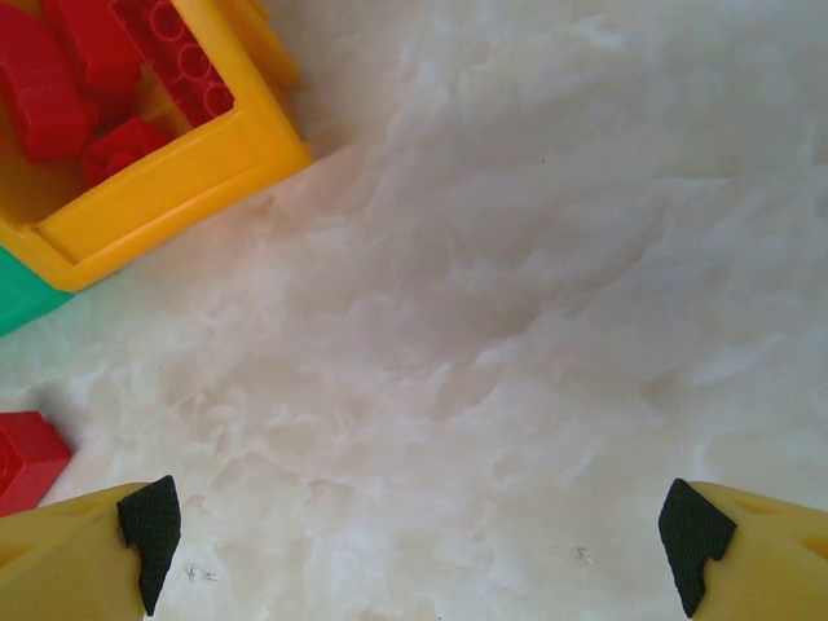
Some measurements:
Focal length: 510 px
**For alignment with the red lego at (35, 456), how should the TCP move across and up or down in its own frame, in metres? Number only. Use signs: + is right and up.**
(-0.168, -0.080)

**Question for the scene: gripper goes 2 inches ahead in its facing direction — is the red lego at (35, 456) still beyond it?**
yes

